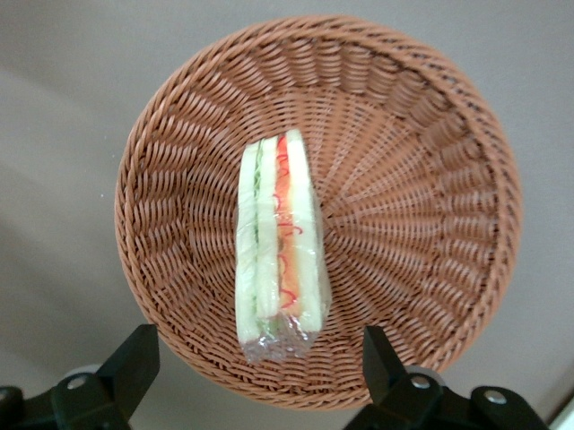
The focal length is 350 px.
Operator: how far is it the sandwich @ x=278, y=242 to the basket @ x=421, y=179
(Unit: m) Answer in a sentence.
Robot: A straight line from the sandwich @ x=278, y=242 to the basket @ x=421, y=179 would be 0.14m long.
Operator: What's the depth to the sandwich @ x=278, y=242 in m? Answer in a sentence.
Robot: In camera coordinates, the sandwich @ x=278, y=242 has a depth of 0.21m.
Operator: What's the range from the camera to the basket @ x=421, y=179 in m? Answer in a sentence.
Robot: From where the picture was taken, the basket @ x=421, y=179 is about 0.28m away.
